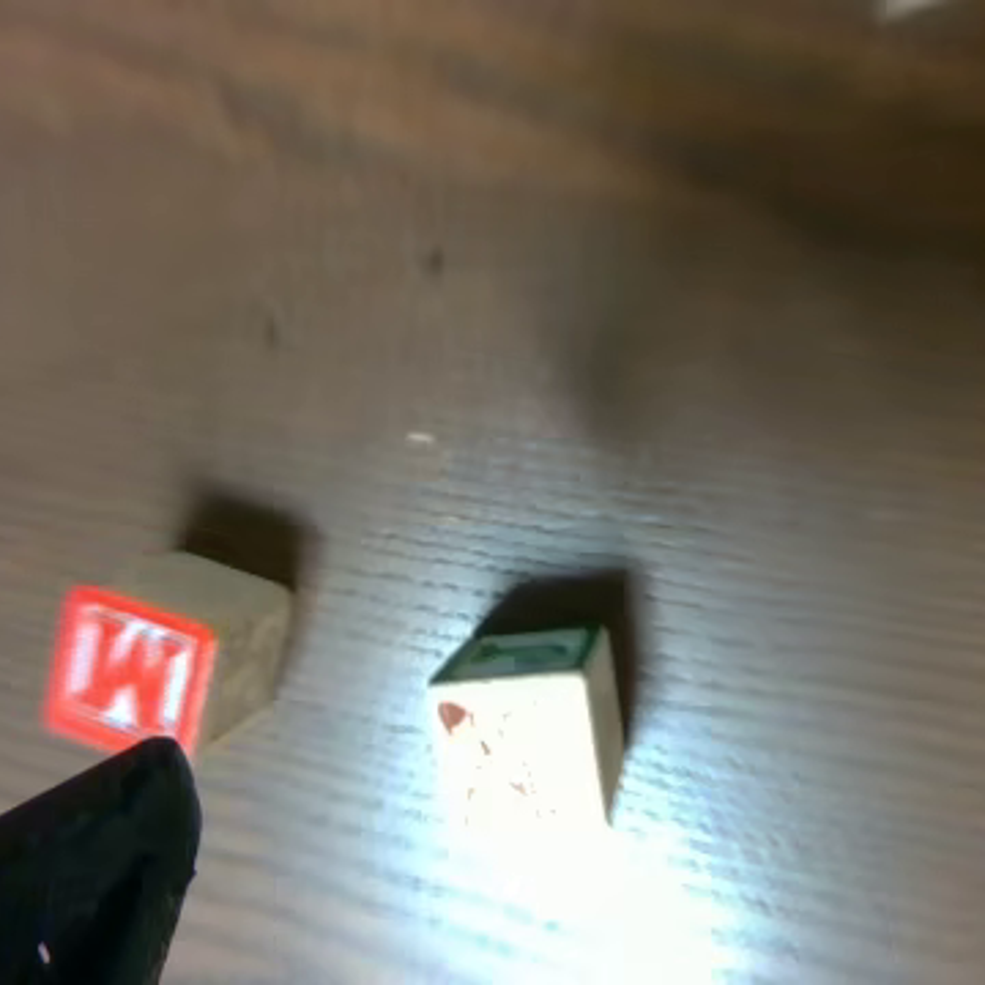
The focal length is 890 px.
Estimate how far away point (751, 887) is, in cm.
18.5
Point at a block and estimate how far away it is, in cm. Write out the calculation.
Location: (176, 630)
Opposite edges: (61, 634), (278, 678)
Span in the image = √((278 - 61)² + (678 - 634)²) = 221 px
Real span ≈ 4.2 cm
Depth = focal length × real span / span in the image = 890 × 4.2 / 221 = 16.9 cm
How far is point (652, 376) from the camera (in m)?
0.174
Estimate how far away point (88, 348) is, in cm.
19.0
